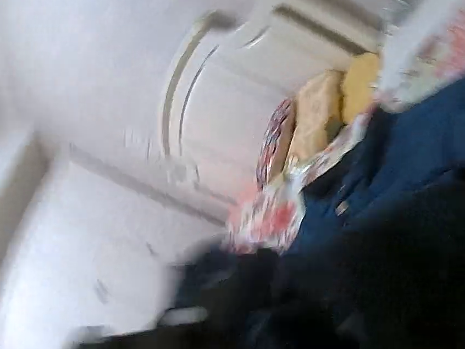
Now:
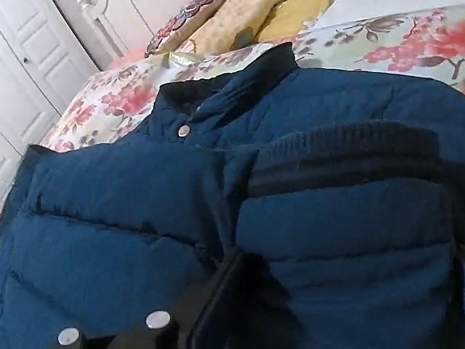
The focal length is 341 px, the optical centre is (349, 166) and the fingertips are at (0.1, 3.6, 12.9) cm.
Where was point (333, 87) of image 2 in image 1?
[430, 109]
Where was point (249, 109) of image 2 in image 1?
[383, 163]
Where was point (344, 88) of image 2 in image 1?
[437, 105]
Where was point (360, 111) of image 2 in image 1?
[457, 111]
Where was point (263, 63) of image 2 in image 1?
[372, 128]
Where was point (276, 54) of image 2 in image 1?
[376, 117]
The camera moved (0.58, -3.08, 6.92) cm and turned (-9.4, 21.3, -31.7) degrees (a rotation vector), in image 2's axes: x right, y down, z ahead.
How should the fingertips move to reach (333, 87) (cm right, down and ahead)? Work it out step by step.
Same point in image 1: (430, 109)
Lens distortion: too large to triangulate
Depth ≈ 25.6 cm
Right of the camera = (x − centre x) × depth / focal length = (333 − 349) × 25.6 / 341 = -1.2 cm
Down from the camera = (y − centre y) × depth / focal length = (87 − 166) × 25.6 / 341 = -5.9 cm
From the fingertips = (right, down, depth) − fingertips = (-1.2, -5.9, 25.6) − (0.1, 3.6, 12.9) = (-1.3, -9.5, 12.7) cm
Is that point where the fingertips would close? no
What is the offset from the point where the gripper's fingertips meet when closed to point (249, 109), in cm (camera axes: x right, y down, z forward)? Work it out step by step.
Same point in image 1: (383, 163)
Lens distortion: too large to triangulate
Depth ≈ 28.0 cm
Right of the camera ≈ -8.5 cm
Down from the camera ≈ -4.8 cm
From the fingertips = (right, down, depth) − fingertips = (-8.5, -4.8, 28.0) − (0.1, 3.6, 12.9) = (-8.6, -8.4, 15.1) cm
Is that point where the fingertips would close? no
